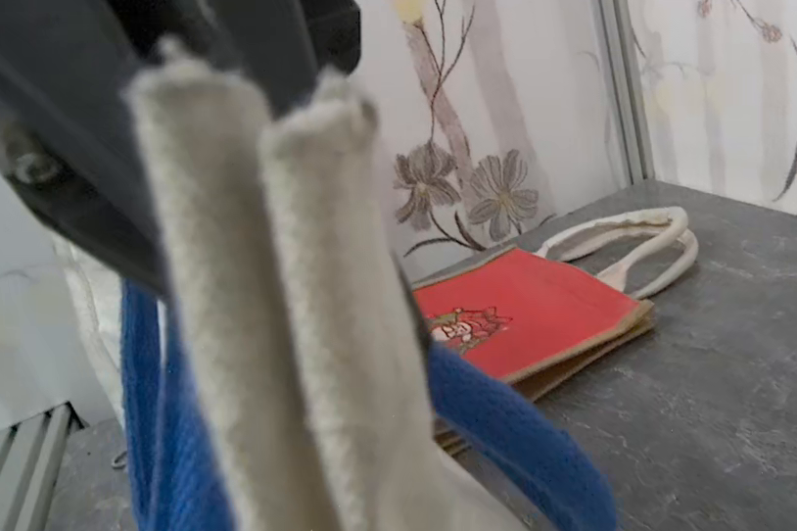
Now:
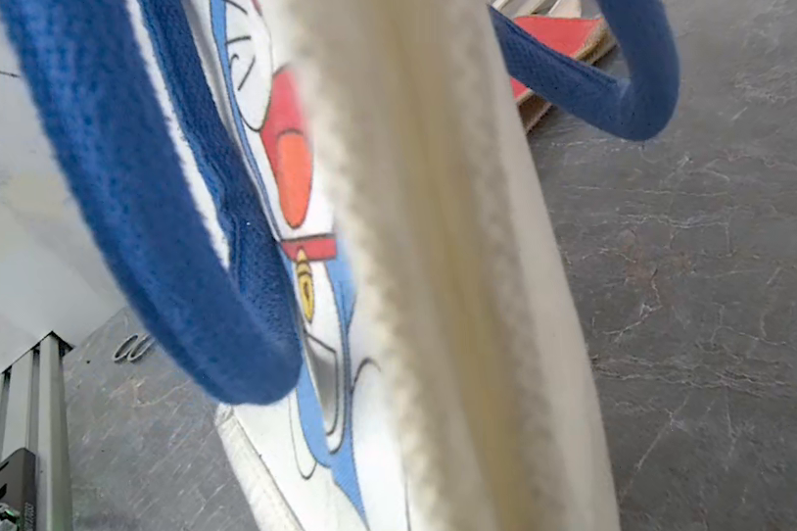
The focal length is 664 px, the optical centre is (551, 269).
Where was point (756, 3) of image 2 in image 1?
[777, 347]
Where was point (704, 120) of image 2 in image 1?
[700, 459]
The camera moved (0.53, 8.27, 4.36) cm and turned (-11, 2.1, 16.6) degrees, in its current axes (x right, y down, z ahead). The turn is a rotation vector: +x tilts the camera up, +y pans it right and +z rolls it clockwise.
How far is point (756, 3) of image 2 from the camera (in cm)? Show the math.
Same point in image 1: (777, 347)
Lens distortion: small, but non-square pixels can throw off triangulation
Depth ≈ 45.9 cm
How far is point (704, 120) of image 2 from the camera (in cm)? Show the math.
Same point in image 1: (700, 459)
Lens distortion: small, but non-square pixels can throw off triangulation
Depth ≈ 38.7 cm
